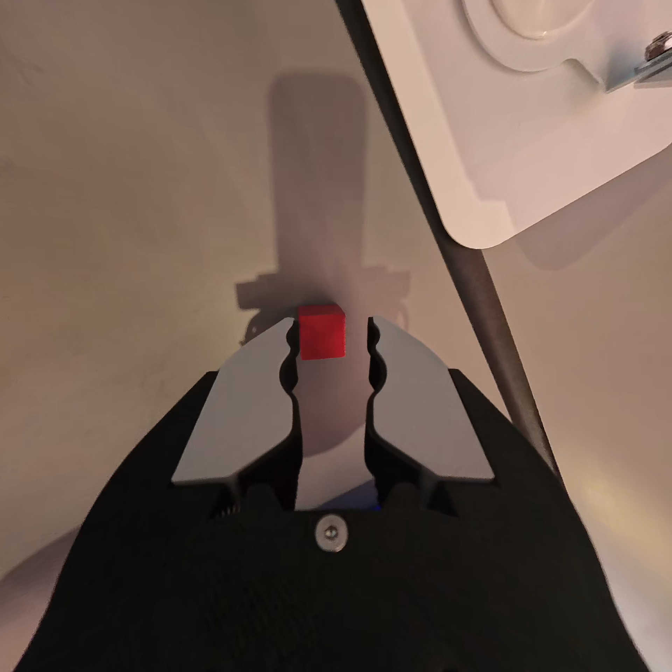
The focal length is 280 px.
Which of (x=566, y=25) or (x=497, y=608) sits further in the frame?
(x=566, y=25)

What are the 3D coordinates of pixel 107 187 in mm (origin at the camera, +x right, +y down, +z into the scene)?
(-112, -72, 138)

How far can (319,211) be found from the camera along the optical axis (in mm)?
156

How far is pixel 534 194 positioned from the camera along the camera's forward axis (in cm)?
16.8

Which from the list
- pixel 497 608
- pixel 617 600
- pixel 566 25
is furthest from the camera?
pixel 617 600

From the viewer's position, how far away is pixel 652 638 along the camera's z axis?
452mm

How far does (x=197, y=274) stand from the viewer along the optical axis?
0.512ft

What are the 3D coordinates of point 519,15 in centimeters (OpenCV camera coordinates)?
(8.6, -15.0, 13.2)

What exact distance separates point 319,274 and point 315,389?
76mm

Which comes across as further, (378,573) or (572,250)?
(572,250)

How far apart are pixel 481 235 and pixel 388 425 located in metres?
0.147

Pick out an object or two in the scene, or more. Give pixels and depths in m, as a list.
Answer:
- red cube [321,336]: 0.137 m

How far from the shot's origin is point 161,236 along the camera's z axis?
0.148 meters

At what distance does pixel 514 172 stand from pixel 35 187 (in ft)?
0.811

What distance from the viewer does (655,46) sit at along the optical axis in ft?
0.437

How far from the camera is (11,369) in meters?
0.156

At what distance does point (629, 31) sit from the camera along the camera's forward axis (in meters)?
0.145

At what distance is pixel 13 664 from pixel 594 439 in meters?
0.506
